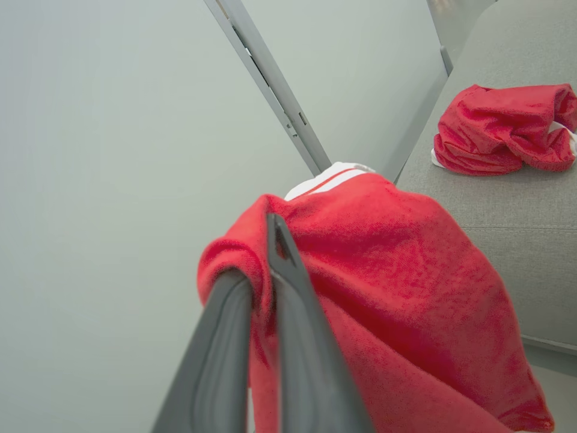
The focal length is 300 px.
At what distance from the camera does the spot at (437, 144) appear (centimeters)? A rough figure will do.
52
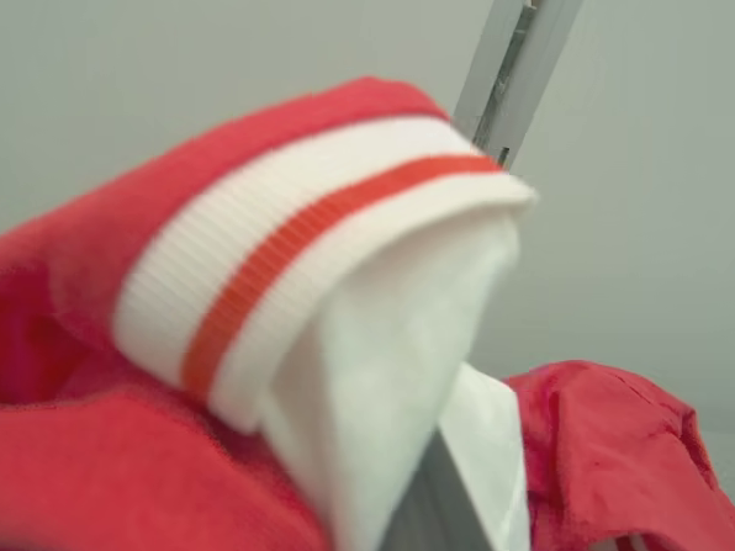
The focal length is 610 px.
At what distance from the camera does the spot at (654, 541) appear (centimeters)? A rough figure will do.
27
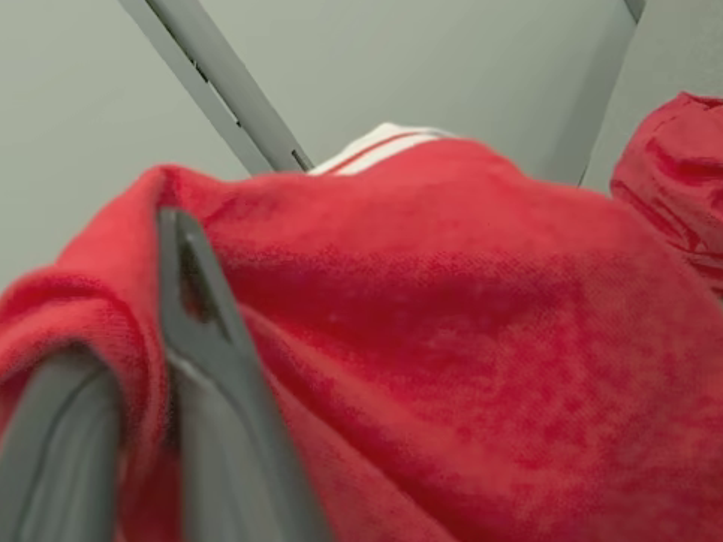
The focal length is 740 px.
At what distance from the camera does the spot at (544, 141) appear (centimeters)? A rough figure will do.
125
